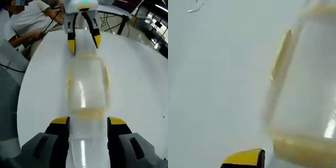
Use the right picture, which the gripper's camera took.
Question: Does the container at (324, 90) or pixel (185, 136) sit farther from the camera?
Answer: Pixel (185, 136) sits farther back.

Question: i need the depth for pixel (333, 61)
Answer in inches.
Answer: I'd say 6.6 inches.

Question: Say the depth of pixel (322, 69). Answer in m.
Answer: Maybe 0.169 metres.

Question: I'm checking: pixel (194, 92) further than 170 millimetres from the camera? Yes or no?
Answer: yes

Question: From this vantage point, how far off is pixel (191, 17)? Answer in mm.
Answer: 378 millimetres, roughly.

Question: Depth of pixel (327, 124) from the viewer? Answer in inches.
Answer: Pixel (327, 124) sits about 5.6 inches away.

